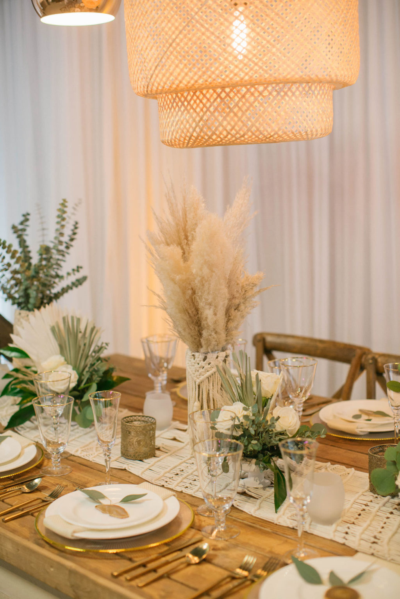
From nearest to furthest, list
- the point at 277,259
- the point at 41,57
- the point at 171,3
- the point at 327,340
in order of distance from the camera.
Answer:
1. the point at 171,3
2. the point at 327,340
3. the point at 277,259
4. the point at 41,57

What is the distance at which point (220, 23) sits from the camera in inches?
42.3

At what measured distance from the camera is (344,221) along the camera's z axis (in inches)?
109

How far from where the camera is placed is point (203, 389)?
1.33 metres

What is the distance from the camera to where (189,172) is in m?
3.29

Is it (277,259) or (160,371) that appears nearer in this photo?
(160,371)

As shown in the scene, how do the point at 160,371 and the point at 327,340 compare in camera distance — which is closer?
the point at 160,371

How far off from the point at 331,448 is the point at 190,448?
1.10 feet

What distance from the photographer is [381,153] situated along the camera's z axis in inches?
103

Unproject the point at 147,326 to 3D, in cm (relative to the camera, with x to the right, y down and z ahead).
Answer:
(-32, 17, 356)

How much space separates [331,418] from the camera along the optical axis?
1524mm

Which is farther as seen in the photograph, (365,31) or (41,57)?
(41,57)

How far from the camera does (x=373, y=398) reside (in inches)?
76.3

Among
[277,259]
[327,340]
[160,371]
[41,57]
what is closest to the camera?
[160,371]

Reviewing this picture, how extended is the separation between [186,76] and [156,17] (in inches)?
5.0

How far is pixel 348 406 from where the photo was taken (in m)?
1.61

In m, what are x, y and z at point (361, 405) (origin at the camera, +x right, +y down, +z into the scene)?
(0.45, 0.29, 1.61)

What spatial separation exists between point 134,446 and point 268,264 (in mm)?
1909

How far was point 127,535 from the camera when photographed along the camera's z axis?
954 millimetres

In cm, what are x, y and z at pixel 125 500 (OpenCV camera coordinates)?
(-13, 36, 105)

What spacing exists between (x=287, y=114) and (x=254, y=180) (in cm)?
190

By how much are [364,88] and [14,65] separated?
231 cm

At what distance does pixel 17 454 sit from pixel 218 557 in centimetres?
59
